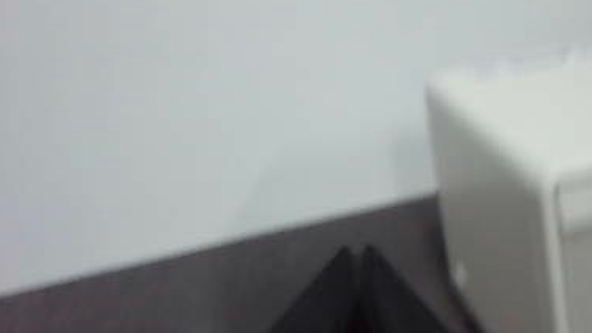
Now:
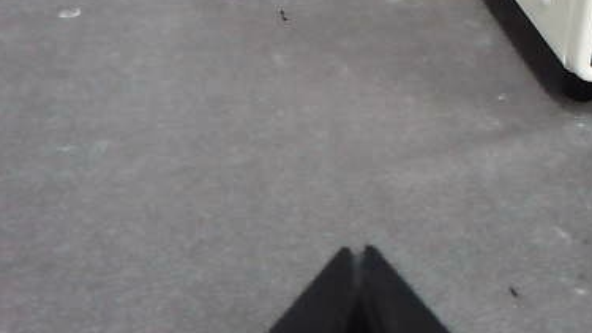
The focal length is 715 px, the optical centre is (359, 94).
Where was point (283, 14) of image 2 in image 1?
out of view
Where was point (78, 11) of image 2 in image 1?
out of view
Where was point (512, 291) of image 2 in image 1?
out of view
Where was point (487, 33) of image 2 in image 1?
out of view
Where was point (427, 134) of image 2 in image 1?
out of view
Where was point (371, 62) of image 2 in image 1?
out of view
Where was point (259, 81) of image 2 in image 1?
out of view
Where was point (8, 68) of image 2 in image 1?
out of view
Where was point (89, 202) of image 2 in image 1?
out of view
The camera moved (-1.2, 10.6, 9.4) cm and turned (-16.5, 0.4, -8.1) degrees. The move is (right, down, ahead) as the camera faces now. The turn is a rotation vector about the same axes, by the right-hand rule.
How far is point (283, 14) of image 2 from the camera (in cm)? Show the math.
Match in image 1: out of view, so can't triangulate
Estimated depth ≈ 47.5 cm
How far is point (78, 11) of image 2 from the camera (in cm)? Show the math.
Match in image 1: out of view, so can't triangulate
Estimated depth ≈ 48.6 cm
